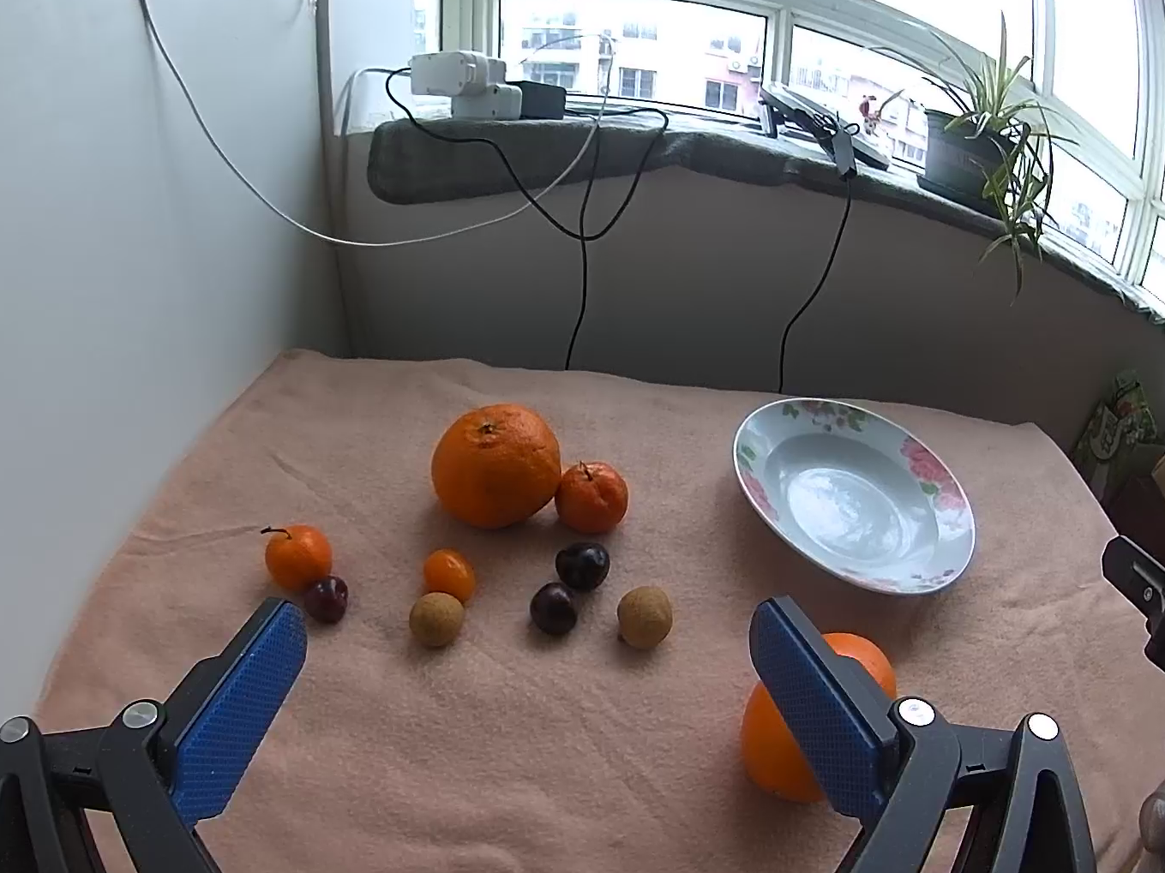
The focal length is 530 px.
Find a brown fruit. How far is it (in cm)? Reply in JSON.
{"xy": [436, 614], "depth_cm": 23.0}
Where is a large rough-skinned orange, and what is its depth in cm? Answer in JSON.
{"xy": [494, 468], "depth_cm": 26.9}
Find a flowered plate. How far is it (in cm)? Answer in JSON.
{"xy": [837, 479], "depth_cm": 32.3}
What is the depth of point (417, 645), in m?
0.24
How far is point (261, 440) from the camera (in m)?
0.35
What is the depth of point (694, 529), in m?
0.30
